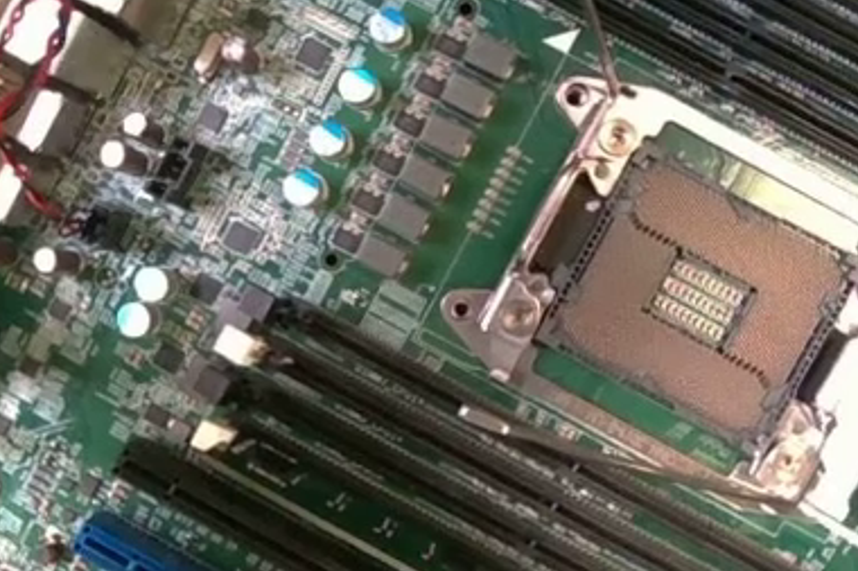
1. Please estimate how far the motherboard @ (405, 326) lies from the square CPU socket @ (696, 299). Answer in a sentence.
Measured in 3D, the distance from the motherboard @ (405, 326) to the square CPU socket @ (696, 299) is 68 mm.
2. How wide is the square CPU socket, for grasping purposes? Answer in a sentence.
The physical width of the square CPU socket comes out to 58 mm.
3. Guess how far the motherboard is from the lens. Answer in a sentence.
From where the picture was taken, the motherboard is about 211 mm away.
